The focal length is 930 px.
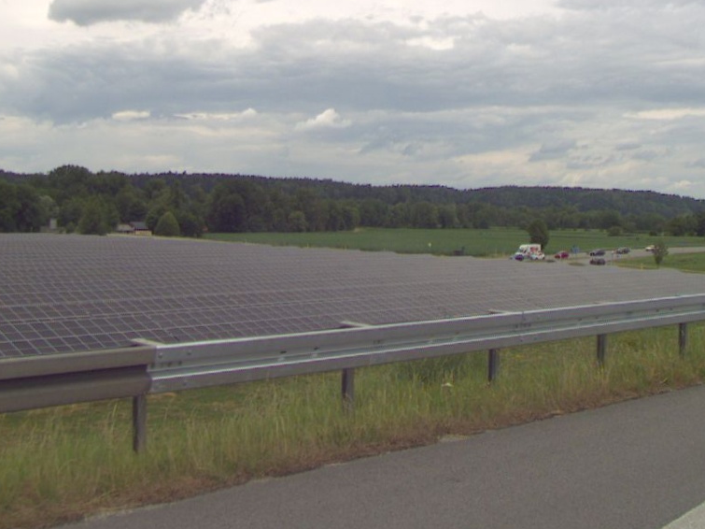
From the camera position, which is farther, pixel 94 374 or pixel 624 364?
pixel 94 374

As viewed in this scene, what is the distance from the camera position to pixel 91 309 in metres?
71.2

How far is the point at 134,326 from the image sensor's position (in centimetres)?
6251

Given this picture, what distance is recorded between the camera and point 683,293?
10.9 metres

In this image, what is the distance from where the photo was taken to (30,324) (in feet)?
192

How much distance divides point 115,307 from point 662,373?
66.5 m

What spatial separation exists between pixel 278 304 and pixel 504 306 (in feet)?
216

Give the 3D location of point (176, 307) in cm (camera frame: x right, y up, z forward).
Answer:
(-1475, -342, 7636)

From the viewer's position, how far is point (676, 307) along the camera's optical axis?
10936mm

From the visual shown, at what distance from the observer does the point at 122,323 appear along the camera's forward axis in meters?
62.3

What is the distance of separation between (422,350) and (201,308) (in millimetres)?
62317

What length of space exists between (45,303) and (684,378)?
65689 millimetres

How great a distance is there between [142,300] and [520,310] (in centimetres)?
6968

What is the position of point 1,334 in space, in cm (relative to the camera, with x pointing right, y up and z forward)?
(-2188, -416, 5597)

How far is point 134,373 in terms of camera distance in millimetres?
59440

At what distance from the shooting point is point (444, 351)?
25.7ft

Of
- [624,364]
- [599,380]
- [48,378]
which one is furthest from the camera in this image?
[48,378]

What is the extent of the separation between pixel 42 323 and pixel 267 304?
65.3 feet

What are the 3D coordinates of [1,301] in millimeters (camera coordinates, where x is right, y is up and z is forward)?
(-29543, -2964, 75369)

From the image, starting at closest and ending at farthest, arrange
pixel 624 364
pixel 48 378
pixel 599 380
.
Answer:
pixel 599 380, pixel 624 364, pixel 48 378

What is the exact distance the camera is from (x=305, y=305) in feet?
250

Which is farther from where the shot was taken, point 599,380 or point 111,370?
point 111,370
